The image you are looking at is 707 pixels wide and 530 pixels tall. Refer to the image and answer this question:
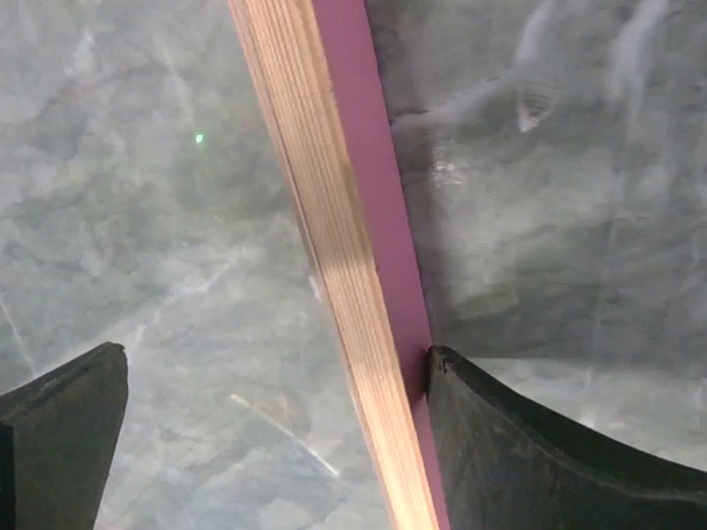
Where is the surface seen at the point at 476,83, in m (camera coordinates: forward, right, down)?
(0.113, 0.022, -0.033)

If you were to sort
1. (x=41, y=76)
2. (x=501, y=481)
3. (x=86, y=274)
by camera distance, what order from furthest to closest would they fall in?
(x=86, y=274) > (x=41, y=76) > (x=501, y=481)

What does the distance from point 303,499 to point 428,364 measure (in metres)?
0.119

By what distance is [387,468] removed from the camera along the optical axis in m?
0.165

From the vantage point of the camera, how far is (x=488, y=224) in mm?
129

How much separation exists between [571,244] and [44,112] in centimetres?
14.3

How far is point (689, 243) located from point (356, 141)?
6.5 centimetres

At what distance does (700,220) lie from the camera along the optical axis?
0.112m

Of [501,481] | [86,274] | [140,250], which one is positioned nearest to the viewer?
[501,481]

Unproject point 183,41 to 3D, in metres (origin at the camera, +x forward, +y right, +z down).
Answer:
(0.131, -0.039, -0.050)

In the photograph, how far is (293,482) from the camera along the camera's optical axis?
0.231m

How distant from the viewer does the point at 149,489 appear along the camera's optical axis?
0.999 feet

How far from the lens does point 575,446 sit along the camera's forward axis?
86 millimetres

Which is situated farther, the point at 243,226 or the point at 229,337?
the point at 229,337

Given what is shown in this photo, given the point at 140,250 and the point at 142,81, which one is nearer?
the point at 142,81

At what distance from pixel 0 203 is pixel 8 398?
12.9cm

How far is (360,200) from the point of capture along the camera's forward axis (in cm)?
11.9

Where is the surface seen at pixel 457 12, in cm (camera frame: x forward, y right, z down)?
(10.7, 1.8, -4.4)

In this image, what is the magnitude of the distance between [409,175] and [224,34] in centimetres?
5.0

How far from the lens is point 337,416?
19.3 centimetres

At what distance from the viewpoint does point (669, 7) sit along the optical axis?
3.75 inches

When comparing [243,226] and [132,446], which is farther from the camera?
[132,446]

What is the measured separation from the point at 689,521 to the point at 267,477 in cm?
21.0
